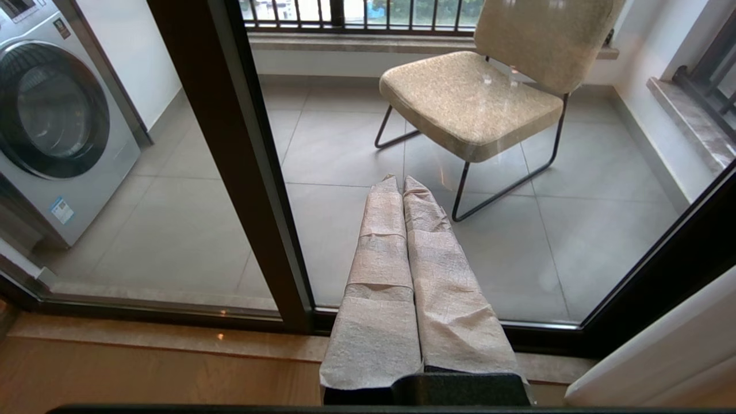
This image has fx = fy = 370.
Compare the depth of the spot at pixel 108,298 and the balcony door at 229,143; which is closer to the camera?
The balcony door at 229,143.
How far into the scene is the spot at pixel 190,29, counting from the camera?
About 50.3 cm.
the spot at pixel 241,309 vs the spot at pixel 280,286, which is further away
The spot at pixel 241,309.
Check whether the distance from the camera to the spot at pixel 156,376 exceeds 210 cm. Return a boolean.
False
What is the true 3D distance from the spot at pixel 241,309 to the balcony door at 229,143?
About 75.5 cm.
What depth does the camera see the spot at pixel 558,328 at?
About 114.5 cm.
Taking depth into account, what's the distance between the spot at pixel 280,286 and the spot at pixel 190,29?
About 68.8 cm.
